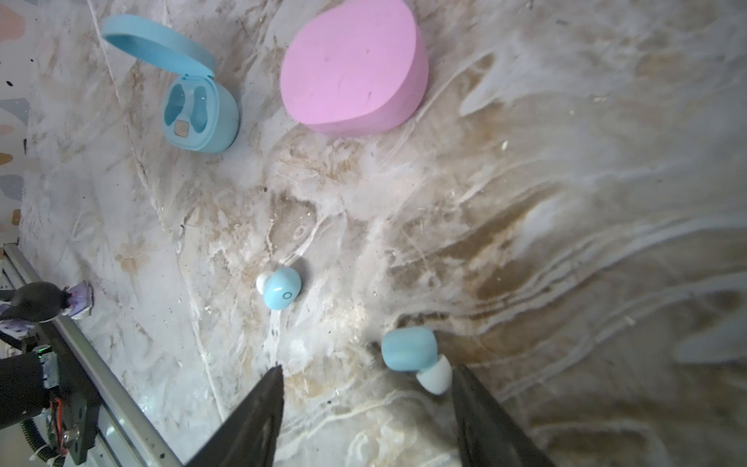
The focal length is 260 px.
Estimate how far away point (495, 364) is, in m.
0.093
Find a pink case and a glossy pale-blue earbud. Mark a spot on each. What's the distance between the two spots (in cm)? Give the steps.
Pink case: at (354, 73), depth: about 9.1 cm
Glossy pale-blue earbud: at (278, 286), depth: about 12.5 cm
Gap in the image plane: about 8.5 cm
Depth gap = 12.5 - 9.1 = 3.4 cm
Distance = sqrt(gap in the image plane^2 + depth gap^2) = sqrt(8.5^2 + 3.4^2) = 9.2 cm
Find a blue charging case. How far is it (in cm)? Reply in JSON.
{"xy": [198, 109], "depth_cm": 15.3}
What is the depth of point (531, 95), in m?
0.089
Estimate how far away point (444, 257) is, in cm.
10.2
